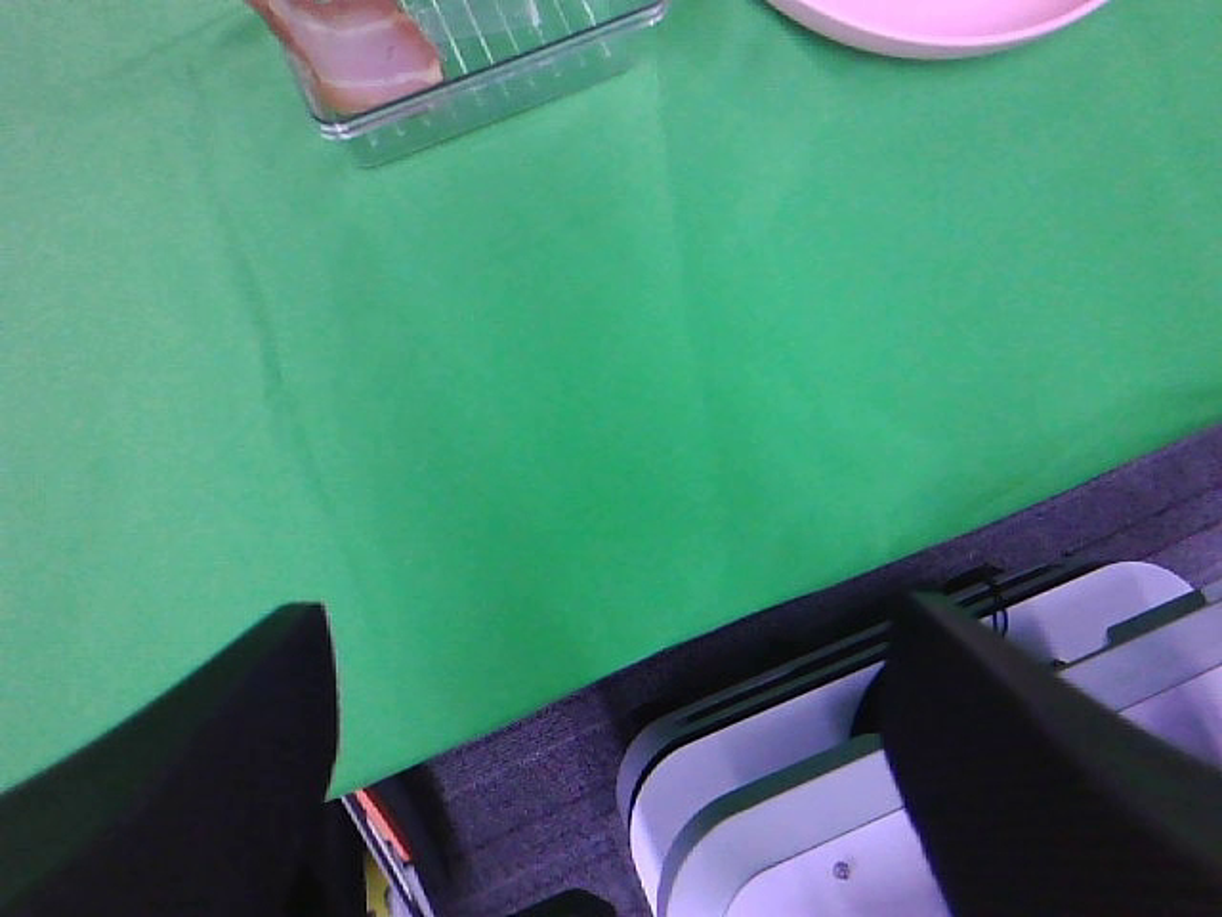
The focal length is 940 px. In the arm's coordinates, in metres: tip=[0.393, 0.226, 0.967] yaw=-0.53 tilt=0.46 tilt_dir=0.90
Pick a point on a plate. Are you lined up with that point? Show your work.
Plate: at (930, 29)
Where the gripper would land: (548, 555)
Gap right in the picture ≈ 0.147 m
Gap up in the picture ≈ 0.209 m
Picture right, in the arm's axes = (cos(yaw), sin(yaw)) = (cos(-0.53), sin(-0.53)) = (0.863, -0.506)
Picture up, in the arm's axes = (-sin(yaw), cos(yaw)) = (0.506, 0.863)
Move = gap right × picture right + gap up × picture up = 0.147 × (0.863, -0.506) + 0.209 × (0.506, 0.863) = (0.233, 0.106) m
Target = tip + move = (0.393, 0.226) + (0.233, 0.106) = (0.626, 0.332) m
Length of the move = √(0.233² + 0.106²) = 0.256 m
Lined up (within 0.02 m)? 0.256 ≥ 0.02, so no
